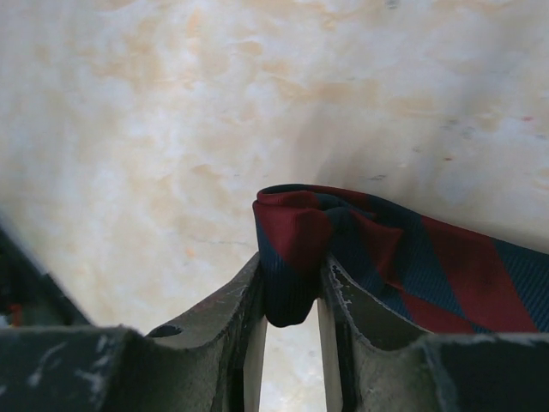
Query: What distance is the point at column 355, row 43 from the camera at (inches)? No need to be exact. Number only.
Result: 6
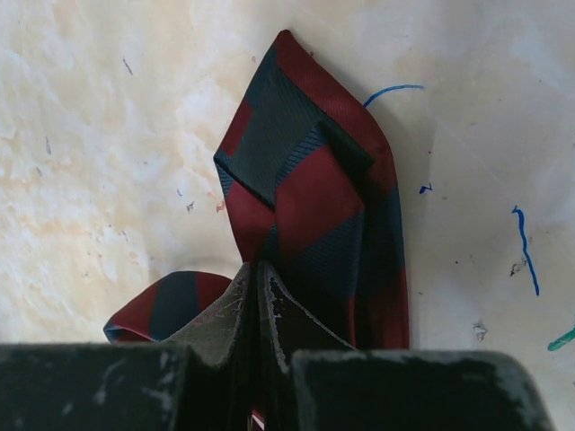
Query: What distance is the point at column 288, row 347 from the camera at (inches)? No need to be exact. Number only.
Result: 3
